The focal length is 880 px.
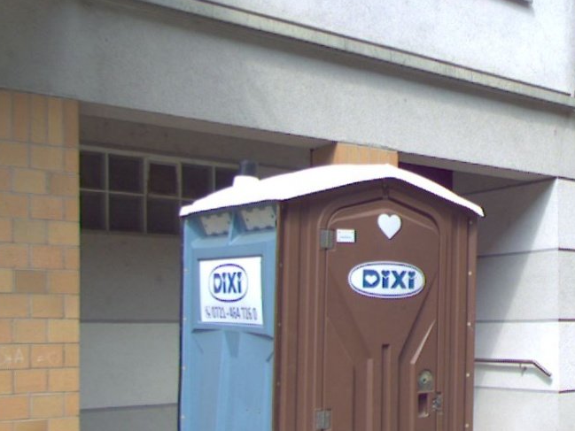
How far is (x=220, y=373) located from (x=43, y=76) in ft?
8.21

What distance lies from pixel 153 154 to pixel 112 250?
88cm

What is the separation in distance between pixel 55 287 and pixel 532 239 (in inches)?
189

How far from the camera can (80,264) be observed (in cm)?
600

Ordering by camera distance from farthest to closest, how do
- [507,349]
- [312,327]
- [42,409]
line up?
[507,349] → [42,409] → [312,327]

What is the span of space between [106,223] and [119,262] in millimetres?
325

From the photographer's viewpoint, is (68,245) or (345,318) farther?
(68,245)

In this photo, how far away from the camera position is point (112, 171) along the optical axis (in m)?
7.64

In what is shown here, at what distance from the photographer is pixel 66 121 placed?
7424mm

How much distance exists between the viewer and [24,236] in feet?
19.2

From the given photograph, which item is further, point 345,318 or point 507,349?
point 507,349

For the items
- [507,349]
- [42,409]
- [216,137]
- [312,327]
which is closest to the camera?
[312,327]

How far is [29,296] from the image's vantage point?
582 cm

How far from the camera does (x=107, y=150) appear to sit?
765cm

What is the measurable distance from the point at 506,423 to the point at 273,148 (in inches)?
141

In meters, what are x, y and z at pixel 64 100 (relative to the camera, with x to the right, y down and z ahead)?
(-1.37, -0.68, 6.04)

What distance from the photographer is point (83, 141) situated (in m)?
7.50

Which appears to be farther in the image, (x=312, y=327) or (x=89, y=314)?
(x=89, y=314)

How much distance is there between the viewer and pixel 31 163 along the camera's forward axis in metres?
5.91

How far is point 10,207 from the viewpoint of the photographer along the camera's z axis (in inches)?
230

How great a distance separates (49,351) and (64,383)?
1.43 m

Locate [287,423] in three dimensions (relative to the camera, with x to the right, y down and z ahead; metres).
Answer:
(0.00, 0.88, 3.87)

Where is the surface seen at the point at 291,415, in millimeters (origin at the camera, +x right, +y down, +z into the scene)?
(20, 852, 3884)
